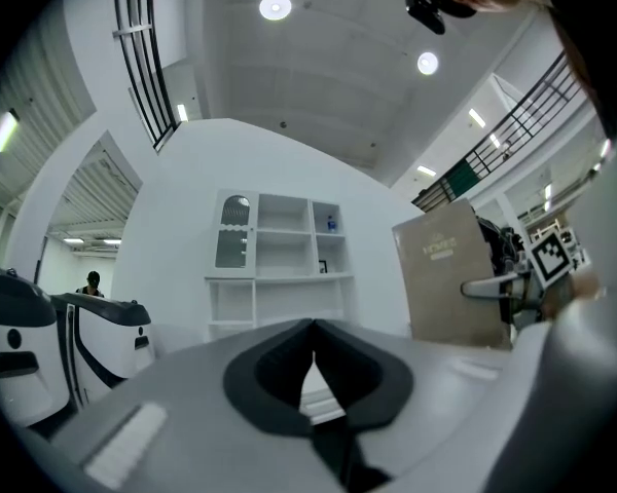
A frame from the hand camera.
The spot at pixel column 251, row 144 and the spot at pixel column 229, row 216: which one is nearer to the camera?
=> the spot at pixel column 229, row 216
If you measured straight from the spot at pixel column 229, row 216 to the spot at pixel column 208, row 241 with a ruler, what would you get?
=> 0.37 m
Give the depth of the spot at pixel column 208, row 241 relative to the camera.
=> 1.15 m
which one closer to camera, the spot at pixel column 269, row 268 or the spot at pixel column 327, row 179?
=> the spot at pixel column 269, row 268
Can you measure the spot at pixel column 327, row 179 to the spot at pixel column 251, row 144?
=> 1.08 m
